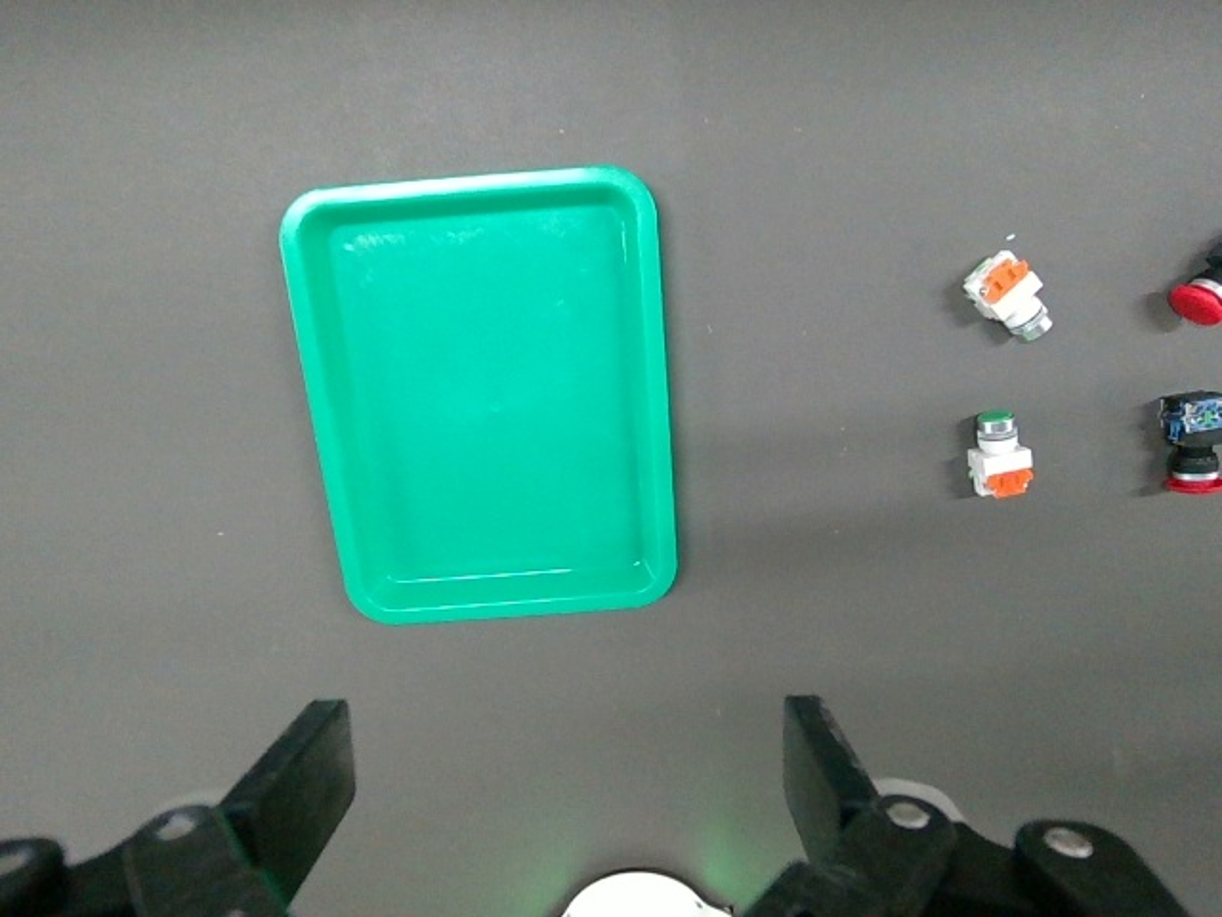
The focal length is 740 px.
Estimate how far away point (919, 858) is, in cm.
9.5
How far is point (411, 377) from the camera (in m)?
0.569
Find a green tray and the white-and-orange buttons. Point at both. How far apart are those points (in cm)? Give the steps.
Green tray: at (478, 390), depth ~ 57.2 cm
White-and-orange buttons: at (1005, 293), depth ~ 52.8 cm
Difference in the image plane ~ 39.2 cm
Depth difference = 57.2 - 52.8 = 4.4 cm
Straight-line distance = sqrt(difference in the image plane**2 + depth difference**2) = sqrt(39.2**2 + 4.4**2) = 39.4 cm
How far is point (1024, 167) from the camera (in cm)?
53.0
